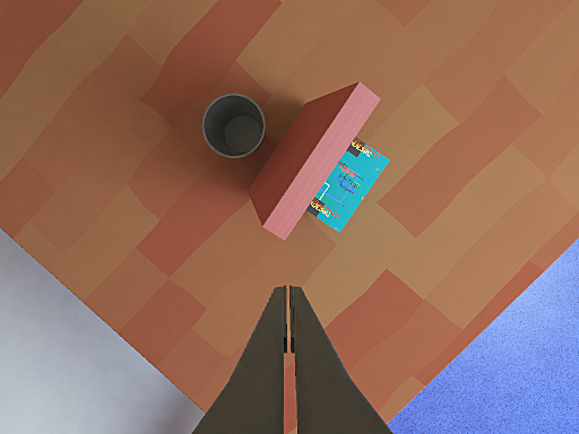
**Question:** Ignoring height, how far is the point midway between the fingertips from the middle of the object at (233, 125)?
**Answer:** Approx. 11 cm

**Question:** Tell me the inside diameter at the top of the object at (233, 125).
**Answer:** Approx. 6 cm

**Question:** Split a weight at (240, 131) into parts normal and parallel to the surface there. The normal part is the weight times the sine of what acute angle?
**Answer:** Approx. 90 deg

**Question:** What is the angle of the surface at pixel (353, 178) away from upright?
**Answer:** Approx. 90 deg

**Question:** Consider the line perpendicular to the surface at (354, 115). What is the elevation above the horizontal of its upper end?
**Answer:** Approx. 76 deg

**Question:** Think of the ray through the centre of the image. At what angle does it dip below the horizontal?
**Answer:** Approx. 85 deg

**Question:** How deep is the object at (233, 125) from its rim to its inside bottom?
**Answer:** Approx. 5 cm

